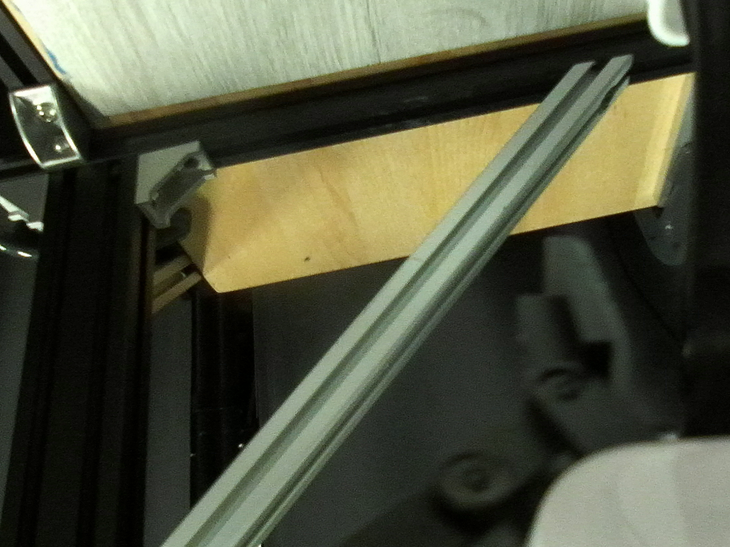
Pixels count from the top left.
The metal rail located at 388,321 and pixel 437,148 are one hundred forty-three millimetres apart.
In this image, the depth of the metal rail located at 388,321 is roughly two hundred sixty-one millimetres.
The estimated depth of pixel 437,148 from the camera is three hundred seventy-three millimetres.
Pixel 388,340 appears at a camera distance of two hundred fifty-six millimetres.
The distance from the camera to pixel 205,369 is seven hundred seventy millimetres.
Between pixel 205,369 and pixel 441,513, the distance is six hundred ninety-eight millimetres.
When pixel 288,52 and pixel 441,513 are compared by distance to the camera, the closer is pixel 441,513.
